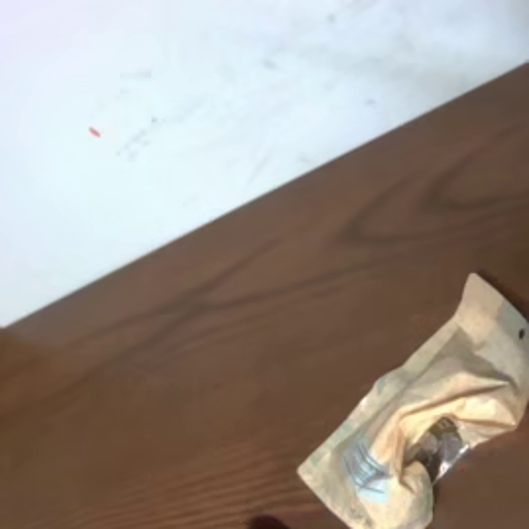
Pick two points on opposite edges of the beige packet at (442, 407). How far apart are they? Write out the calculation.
Physical size ≈ 20.3 cm
Edge pixels: (343, 518), (521, 319)
Size in pixels = √((521 − 343)² + (518 − 319)²) = 267 px
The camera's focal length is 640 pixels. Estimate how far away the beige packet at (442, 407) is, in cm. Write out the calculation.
Depth = focal length × physical size ÷ size in pixels = 640 × 20.3 ÷ 267 = 48.7 cm
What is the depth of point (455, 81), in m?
0.603
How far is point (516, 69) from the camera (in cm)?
59.7
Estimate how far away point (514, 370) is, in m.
0.458
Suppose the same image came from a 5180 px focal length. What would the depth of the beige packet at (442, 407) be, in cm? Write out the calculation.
Depth = focal length × physical size ÷ size in pixels = 5180 × 20.3 ÷ 267 = 393.8 cm
